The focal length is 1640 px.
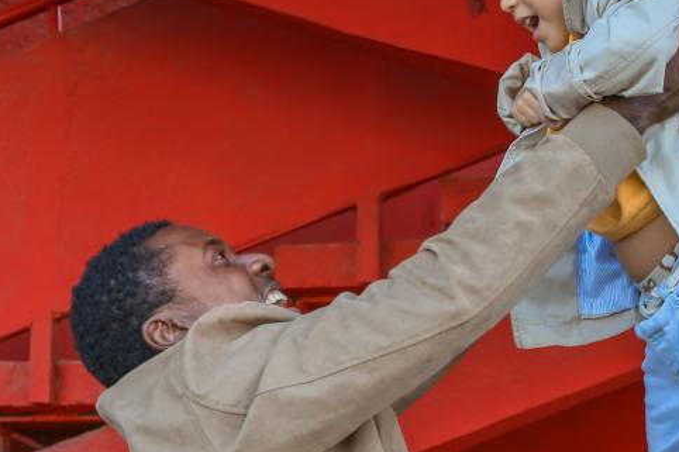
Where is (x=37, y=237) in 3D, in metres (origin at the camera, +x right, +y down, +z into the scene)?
(-0.87, 0.03, 4.69)

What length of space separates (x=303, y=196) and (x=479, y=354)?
68 centimetres

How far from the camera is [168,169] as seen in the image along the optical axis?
4.78m

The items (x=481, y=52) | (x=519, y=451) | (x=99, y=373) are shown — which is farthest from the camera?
(x=519, y=451)

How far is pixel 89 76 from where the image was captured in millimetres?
4814

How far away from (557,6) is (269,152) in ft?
6.01

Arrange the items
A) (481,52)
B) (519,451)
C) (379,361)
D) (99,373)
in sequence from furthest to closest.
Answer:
(519,451), (481,52), (99,373), (379,361)

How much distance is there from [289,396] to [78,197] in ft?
7.94

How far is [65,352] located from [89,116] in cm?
106

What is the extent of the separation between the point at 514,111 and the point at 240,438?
2.64ft

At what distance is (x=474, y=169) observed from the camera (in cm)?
581

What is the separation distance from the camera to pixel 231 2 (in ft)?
14.3

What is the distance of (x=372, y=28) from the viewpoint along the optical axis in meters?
4.29

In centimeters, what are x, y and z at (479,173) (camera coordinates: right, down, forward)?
(48, -18, 570)

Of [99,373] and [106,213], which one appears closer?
[99,373]

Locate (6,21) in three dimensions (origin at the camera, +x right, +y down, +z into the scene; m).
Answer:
(-1.00, -0.62, 4.93)

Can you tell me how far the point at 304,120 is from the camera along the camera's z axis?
15.8 feet

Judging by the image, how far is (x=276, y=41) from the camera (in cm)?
491

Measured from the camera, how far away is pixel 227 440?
8.22 feet

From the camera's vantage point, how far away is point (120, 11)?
16.1ft

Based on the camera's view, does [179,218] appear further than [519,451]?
No

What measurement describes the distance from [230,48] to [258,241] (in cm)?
60
